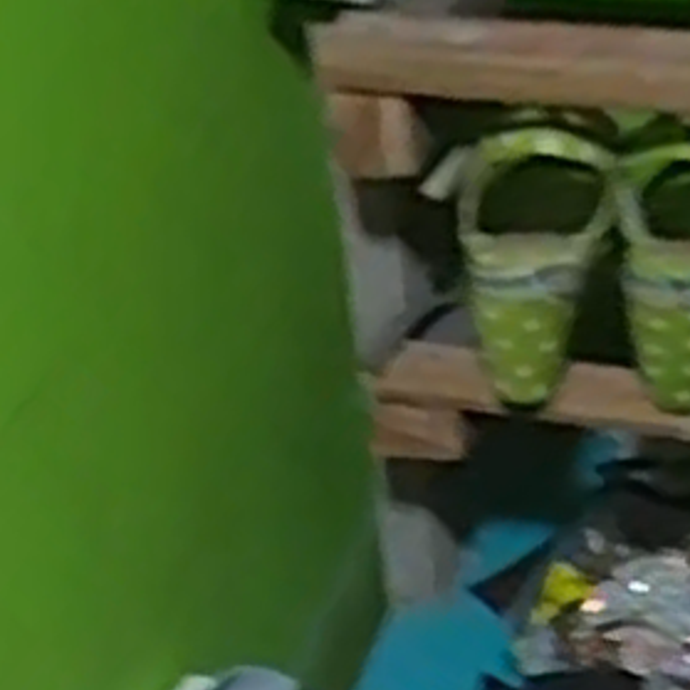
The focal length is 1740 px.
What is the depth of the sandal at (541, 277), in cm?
89.7
